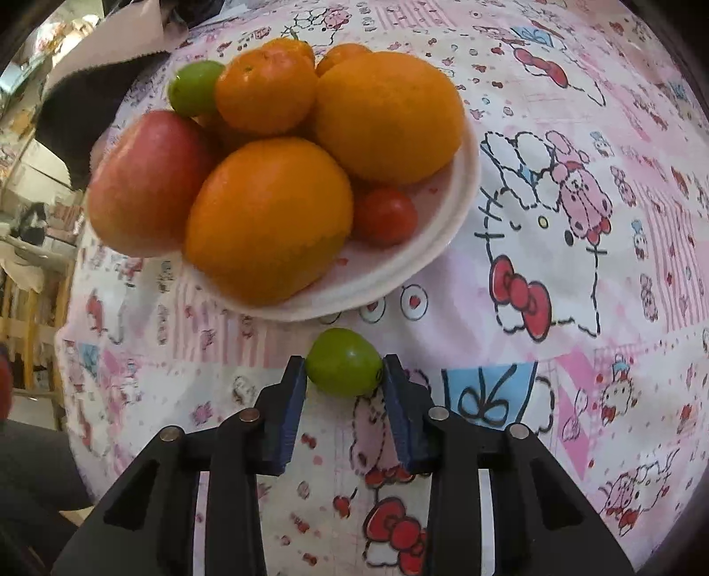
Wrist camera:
1. Can you tell how much farther the camera is from point (297, 509) than from point (390, 78)? In m, please. Round it.
0.03
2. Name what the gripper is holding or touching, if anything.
A small round green fruit
3. how far the small red cherry tomato at (384, 215) from the shallow white round plate at (461, 195)
In m, please. Round it.
0.04
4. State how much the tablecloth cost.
I can't tell the tablecloth's price from a photo.
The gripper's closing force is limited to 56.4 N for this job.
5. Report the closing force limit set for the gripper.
56.4 N
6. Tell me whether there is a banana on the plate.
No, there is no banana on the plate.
7. Less than 0.053 meters from the camera: is that where point (379, 189) is? Write 1 for yes and 0 for no.
0
